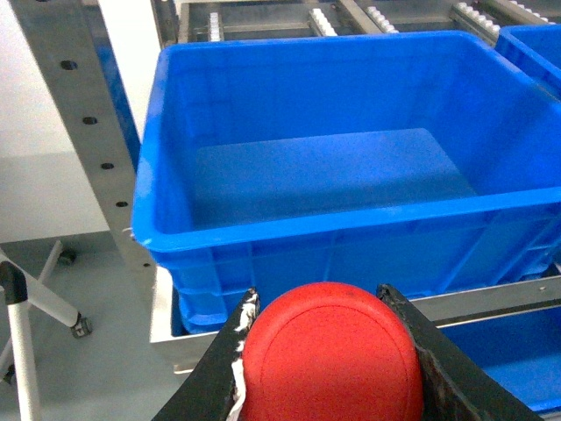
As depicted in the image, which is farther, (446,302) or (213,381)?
(446,302)

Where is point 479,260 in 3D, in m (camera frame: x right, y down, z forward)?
(0.186, 0.038, 0.345)

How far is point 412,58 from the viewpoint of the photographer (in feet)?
1.623

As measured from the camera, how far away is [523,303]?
1.413 feet

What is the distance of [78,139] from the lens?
0.330 metres

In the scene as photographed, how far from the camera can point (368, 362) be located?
68 mm

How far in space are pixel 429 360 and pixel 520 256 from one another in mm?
338

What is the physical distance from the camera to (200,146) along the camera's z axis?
0.535 meters

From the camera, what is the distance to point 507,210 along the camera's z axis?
11.07 inches

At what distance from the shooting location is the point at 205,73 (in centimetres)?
45.9

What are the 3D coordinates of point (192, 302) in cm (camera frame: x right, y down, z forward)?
(-8.6, 7.2, 31.7)

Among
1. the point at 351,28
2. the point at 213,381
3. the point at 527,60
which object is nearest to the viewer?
the point at 213,381

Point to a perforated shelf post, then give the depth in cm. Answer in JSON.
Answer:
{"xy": [80, 115], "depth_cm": 31.5}

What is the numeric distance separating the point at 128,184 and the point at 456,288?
1.213ft

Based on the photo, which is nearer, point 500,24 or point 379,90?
point 379,90

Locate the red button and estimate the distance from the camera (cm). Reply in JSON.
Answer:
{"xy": [333, 360], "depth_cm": 6.9}

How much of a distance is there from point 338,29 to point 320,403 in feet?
3.496

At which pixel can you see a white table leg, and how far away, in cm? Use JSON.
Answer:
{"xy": [50, 302], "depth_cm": 100.9}

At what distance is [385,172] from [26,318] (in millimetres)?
900

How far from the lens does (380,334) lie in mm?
71
